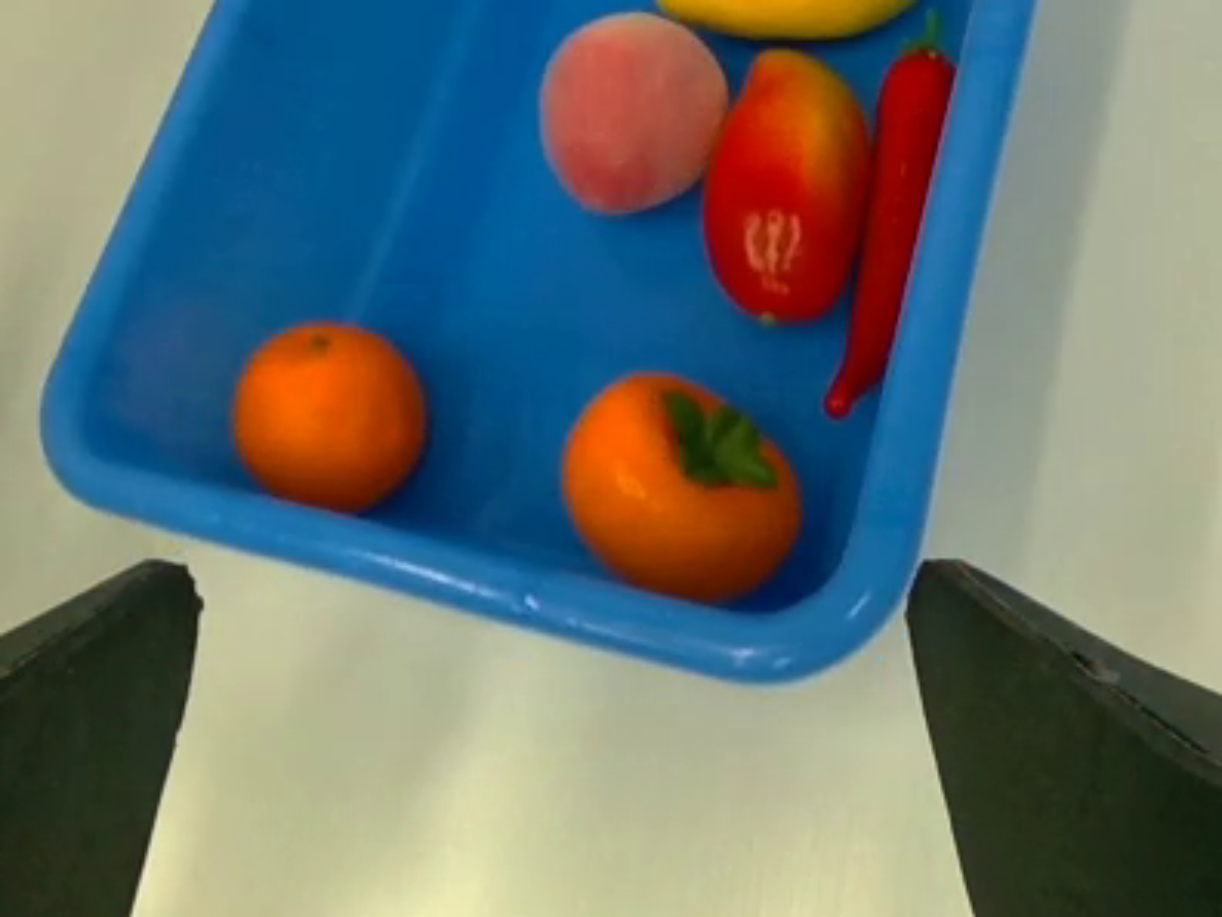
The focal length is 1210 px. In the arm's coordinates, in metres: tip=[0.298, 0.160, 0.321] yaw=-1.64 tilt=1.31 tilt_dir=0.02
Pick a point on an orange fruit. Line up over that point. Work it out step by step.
Orange fruit: pixel (680, 492)
Where the gripper would land: (842, 823)
Error right in the picture ≈ -0.035 m
Error up in the picture ≈ 0.099 m
Picture right, in the arm's axes = (cos(yaw), sin(yaw)) = (cos(-1.64), sin(-1.64)) = (-0.069, -0.998)
Picture up, in the arm's axes = (-sin(yaw), cos(yaw)) = (0.998, -0.069)
Move = error right * picture right + error up * picture up = -0.035 * (-0.069, -0.998) + 0.099 * (0.998, -0.069) = (0.101, 0.028) m
Goal = tip + move = (0.298, 0.160) + (0.101, 0.028) = (0.399, 0.188) m
Distance to move = sqrt(0.101^2 + 0.028^2) = 0.105 m
Lined up before the move (within 0.02 m)? 0.105 >= 0.02, so no
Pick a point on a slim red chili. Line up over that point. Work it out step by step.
Slim red chili: pixel (911, 100)
Where the gripper would land: (842, 823)
Error right in the picture ≈ 0.055 m
Error up in the picture ≈ 0.256 m
Picture right, in the arm's axes = (cos(yaw), sin(yaw)) = (cos(-1.64), sin(-1.64)) = (-0.069, -0.998)
Picture up, in the arm's axes = (-sin(yaw), cos(yaw)) = (0.998, -0.069)
Move = error right * picture right + error up * picture up = 0.055 * (-0.069, -0.998) + 0.256 * (0.998, -0.069) = (0.252, -0.073) m
Goal = tip + move = (0.298, 0.160) + (0.252, -0.073) = (0.550, 0.087) m
Distance to move = sqrt(0.252^2 + (-0.073)^2) = 0.262 m
Lined up before the move (within 0.02 m)? 0.262 >= 0.02, so no
